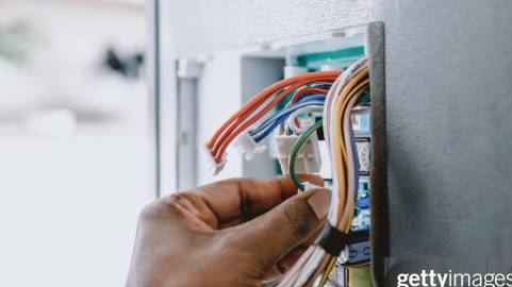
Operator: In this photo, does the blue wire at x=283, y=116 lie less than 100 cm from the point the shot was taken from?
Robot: Yes
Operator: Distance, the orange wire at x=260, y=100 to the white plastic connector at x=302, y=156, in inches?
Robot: Roughly 1.5 in
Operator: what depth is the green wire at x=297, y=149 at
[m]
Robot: Roughly 0.461 m
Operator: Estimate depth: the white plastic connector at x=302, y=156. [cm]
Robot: Roughly 47.7 cm
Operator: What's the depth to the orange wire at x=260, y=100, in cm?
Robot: Roughly 47.5 cm
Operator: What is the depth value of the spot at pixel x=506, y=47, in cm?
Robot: Roughly 38.9 cm
